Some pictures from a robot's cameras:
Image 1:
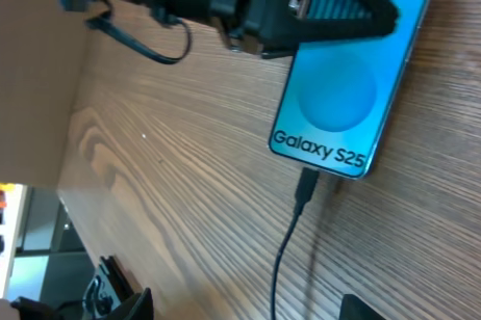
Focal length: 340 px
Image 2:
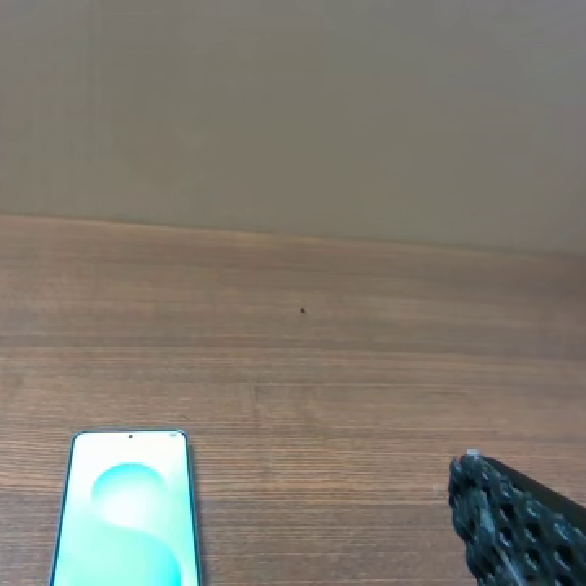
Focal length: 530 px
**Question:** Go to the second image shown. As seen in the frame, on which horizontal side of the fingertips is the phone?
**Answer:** Left

